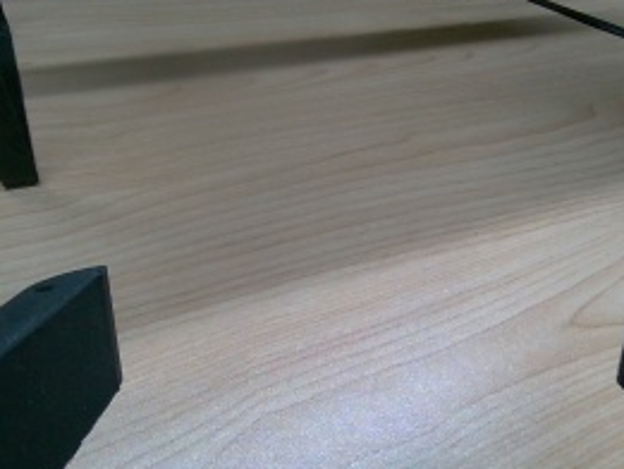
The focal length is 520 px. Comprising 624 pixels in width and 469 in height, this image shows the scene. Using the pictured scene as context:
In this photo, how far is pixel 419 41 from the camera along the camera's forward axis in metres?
0.305

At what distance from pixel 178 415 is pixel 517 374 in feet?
0.249

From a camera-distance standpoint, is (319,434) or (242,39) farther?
(242,39)

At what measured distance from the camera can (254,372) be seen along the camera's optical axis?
0.113 meters

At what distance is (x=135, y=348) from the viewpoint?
0.116 metres

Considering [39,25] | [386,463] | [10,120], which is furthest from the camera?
[39,25]

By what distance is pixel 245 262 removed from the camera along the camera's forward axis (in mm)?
142

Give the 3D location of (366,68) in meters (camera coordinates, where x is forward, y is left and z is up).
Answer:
(0.264, -0.028, 0.083)

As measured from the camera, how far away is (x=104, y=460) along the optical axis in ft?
0.311

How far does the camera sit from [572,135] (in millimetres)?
221

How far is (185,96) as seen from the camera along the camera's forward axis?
221 mm

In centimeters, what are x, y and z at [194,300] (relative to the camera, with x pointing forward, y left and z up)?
(12.9, 2.9, -1.6)

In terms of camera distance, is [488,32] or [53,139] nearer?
[53,139]

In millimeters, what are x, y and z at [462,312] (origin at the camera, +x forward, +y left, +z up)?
(133, -39, -20)

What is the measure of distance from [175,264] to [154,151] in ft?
0.201

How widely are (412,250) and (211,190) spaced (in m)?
0.066

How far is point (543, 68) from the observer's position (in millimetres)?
284

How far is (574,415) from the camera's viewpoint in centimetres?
11.0

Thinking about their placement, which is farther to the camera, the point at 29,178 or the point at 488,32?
the point at 488,32

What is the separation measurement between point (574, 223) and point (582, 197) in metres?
0.019

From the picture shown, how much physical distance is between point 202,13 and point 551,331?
274 millimetres

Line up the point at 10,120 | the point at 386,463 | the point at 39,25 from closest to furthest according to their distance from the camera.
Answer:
1. the point at 386,463
2. the point at 10,120
3. the point at 39,25

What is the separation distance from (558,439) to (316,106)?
161 millimetres
